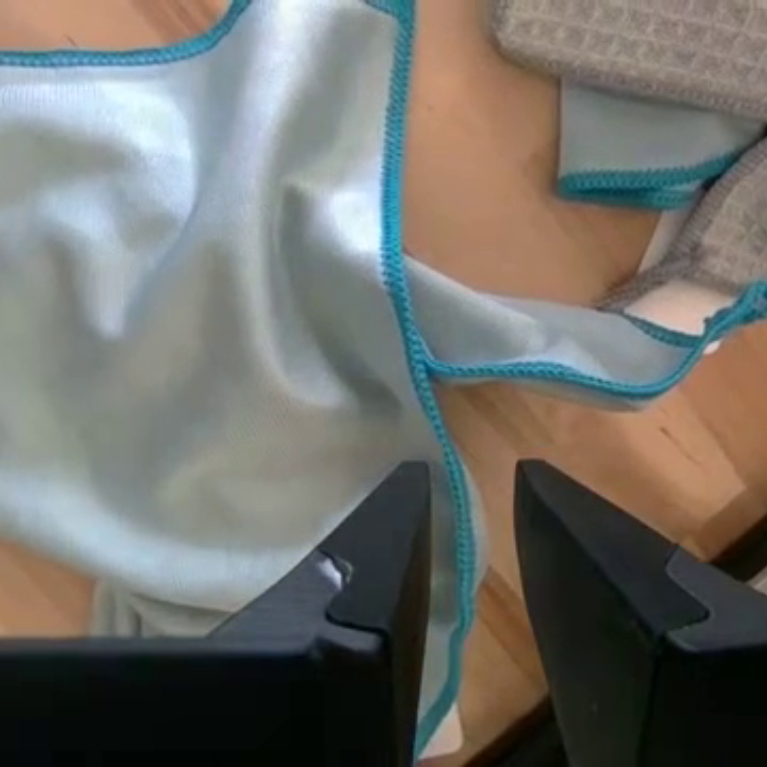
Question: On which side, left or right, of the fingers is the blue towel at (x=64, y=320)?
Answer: left

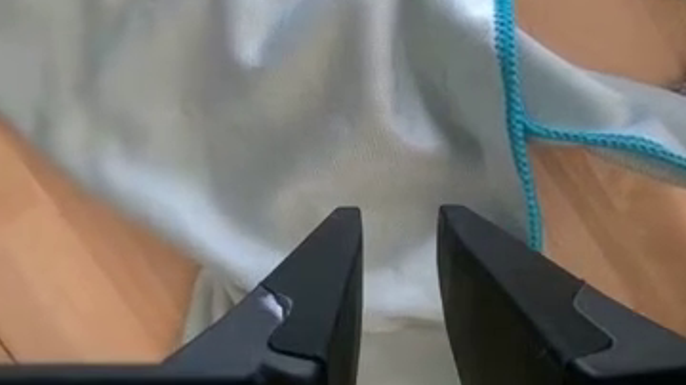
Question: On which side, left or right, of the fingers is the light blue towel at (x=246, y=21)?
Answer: left

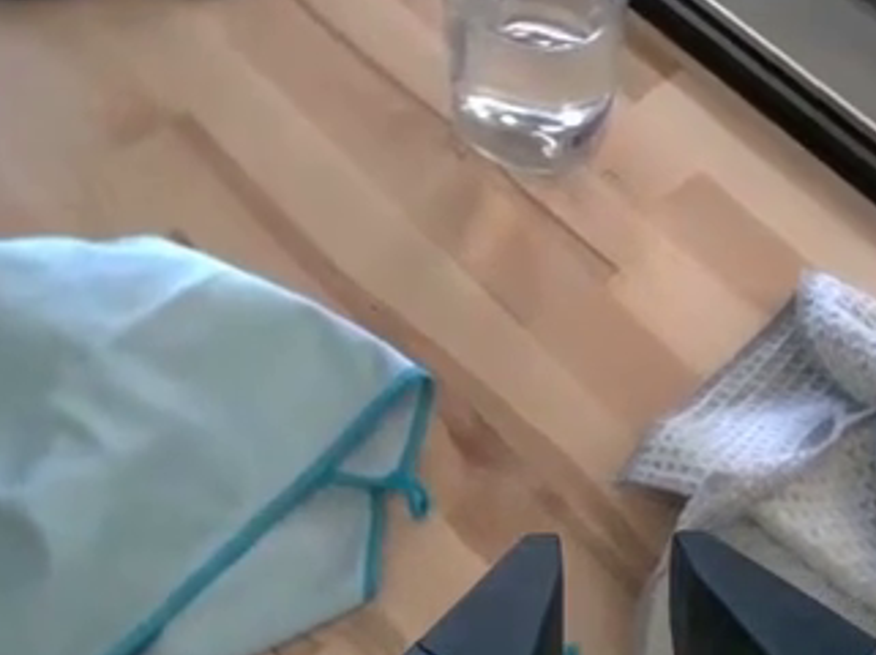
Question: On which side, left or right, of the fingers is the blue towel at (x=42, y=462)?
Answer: left

